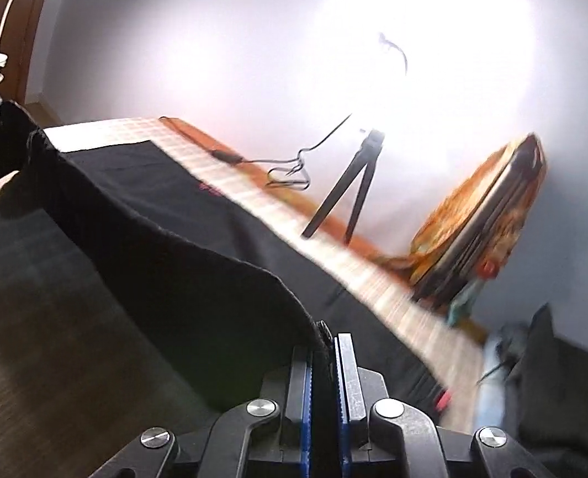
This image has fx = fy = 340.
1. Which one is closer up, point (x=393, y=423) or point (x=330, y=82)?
Point (x=393, y=423) is nearer.
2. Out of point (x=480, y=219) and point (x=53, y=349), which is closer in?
Point (x=53, y=349) is closest.
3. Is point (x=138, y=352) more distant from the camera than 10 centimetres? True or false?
true
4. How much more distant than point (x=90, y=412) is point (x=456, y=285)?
30.6 centimetres.
